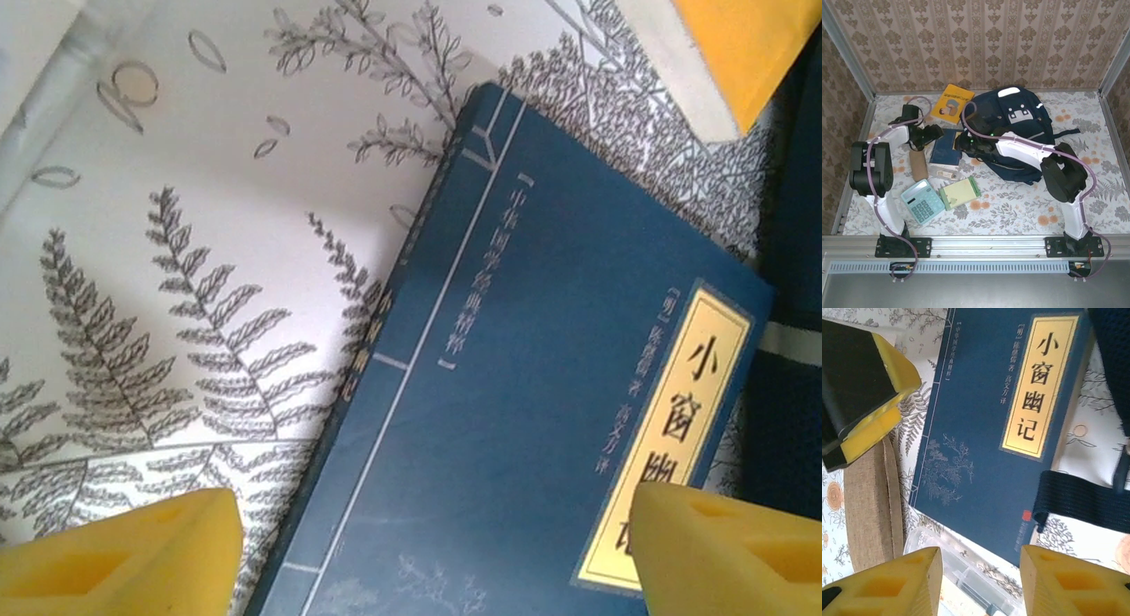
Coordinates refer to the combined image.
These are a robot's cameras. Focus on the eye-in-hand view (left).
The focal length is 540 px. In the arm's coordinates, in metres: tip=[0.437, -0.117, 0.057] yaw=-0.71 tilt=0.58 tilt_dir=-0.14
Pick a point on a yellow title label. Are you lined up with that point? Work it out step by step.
Yellow title label: at (674, 425)
Going straight down, the gripper lands at: (370, 450)
Offset right in the image: about 0.096 m
Offset up in the image: about -0.012 m (measured in the arm's xy plane; from this camera angle, the point appears above the landing spot)
Image right, in the arm's axes = (cos(yaw), sin(yaw)) = (cos(-0.71), sin(-0.71)) = (0.758, -0.652)
Image up, in the arm's axes = (-sin(yaw), cos(yaw)) = (0.652, 0.758)
Move = offset right * image right + offset up * image up = 0.096 * (0.758, -0.652) + (-0.012) * (0.652, 0.758) = (0.065, -0.072) m
Target = tip + move = (0.437, -0.117) + (0.065, -0.072) = (0.502, -0.189) m
Length of the move = sqrt(0.065^2 + (-0.072)^2) = 0.097 m
Lined up (within 0.02 m)? 0.097 >= 0.02, so no
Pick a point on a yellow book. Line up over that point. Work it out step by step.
Yellow book: at (742, 33)
Going straight down, the gripper lands at: (370, 450)
Offset right in the image: about 0.107 m
Offset up in the image: about 0.099 m
Image right, in the arm's axes = (cos(yaw), sin(yaw)) = (cos(-0.71), sin(-0.71)) = (0.758, -0.652)
Image up, in the arm's axes = (-sin(yaw), cos(yaw)) = (0.652, 0.758)
Move = offset right * image right + offset up * image up = 0.107 * (0.758, -0.652) + 0.099 * (0.652, 0.758) = (0.146, 0.005) m
Target = tip + move = (0.437, -0.117) + (0.146, 0.005) = (0.583, -0.112) m
Length of the move = sqrt(0.146^2 + 0.005^2) = 0.146 m
Lined up before moving (within 0.02 m)? 0.146 >= 0.02, so no
